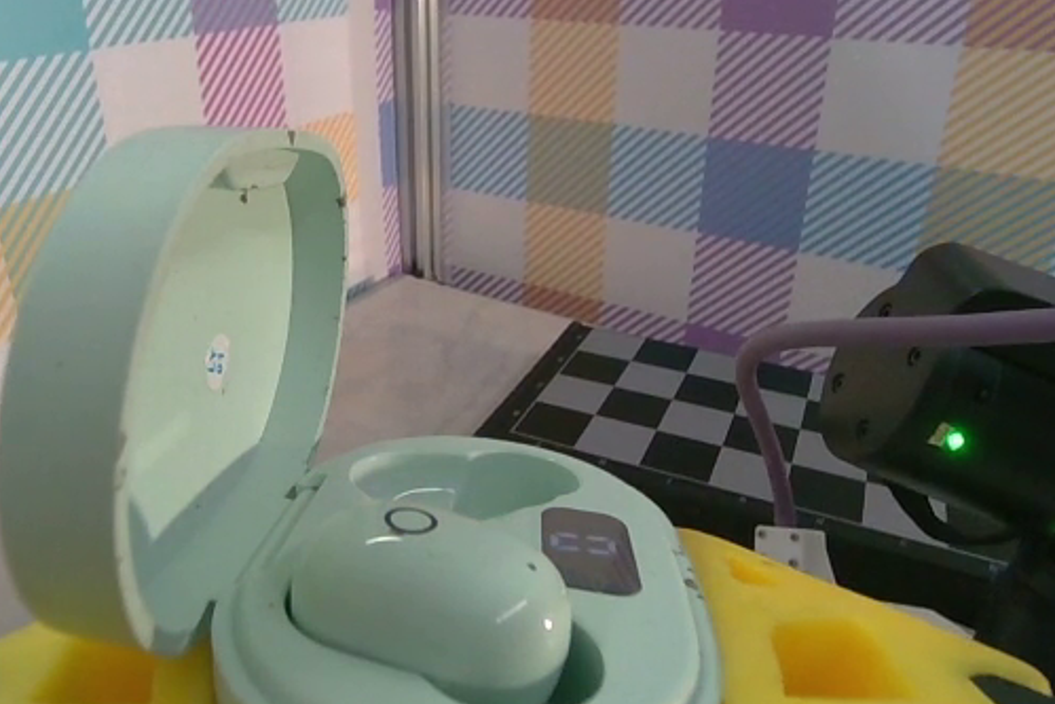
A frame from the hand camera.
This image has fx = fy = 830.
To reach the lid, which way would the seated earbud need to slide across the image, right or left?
Left.
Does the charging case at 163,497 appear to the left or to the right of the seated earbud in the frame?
Left.
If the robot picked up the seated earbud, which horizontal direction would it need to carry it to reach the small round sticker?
Left.
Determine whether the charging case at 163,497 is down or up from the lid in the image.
Down.
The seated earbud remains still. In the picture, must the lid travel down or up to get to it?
Down.
